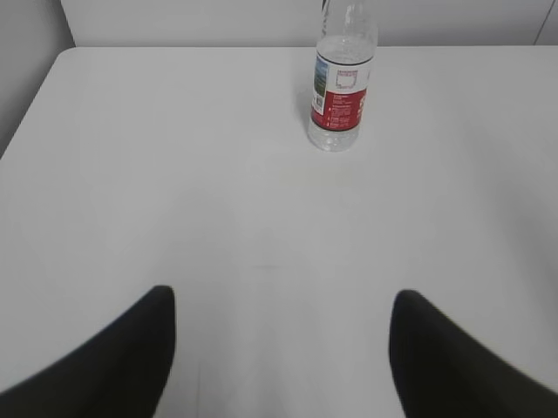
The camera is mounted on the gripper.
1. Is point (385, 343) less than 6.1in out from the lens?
no
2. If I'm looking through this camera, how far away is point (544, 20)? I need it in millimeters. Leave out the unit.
710
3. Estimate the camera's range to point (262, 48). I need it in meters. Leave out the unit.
0.676
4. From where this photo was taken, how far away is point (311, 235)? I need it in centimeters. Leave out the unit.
41.3
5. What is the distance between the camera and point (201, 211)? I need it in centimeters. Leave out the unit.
43.4
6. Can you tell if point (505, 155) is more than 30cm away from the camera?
yes
